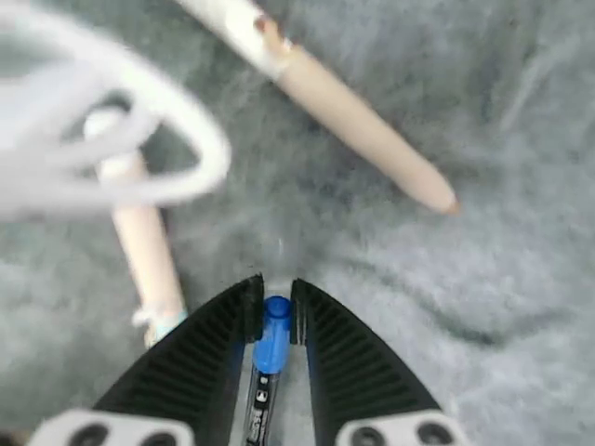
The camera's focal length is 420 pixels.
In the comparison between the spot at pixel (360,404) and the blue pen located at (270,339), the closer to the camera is the spot at pixel (360,404).
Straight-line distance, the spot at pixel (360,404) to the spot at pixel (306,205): 6cm.
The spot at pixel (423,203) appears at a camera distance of 13cm.
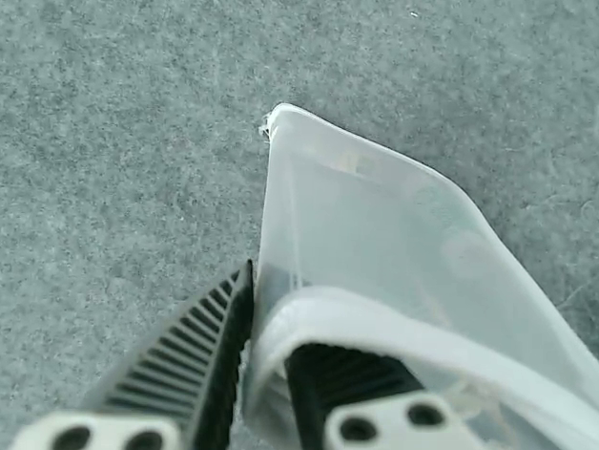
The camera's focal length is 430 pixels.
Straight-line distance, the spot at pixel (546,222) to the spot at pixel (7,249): 36cm.
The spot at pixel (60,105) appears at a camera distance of 27cm.
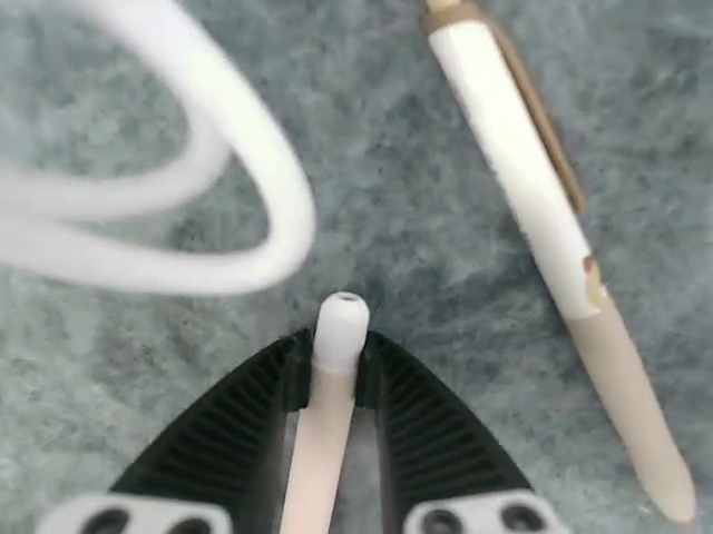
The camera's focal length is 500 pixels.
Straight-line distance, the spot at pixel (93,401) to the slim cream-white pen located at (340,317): 7cm.
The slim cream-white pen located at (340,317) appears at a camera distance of 11cm.
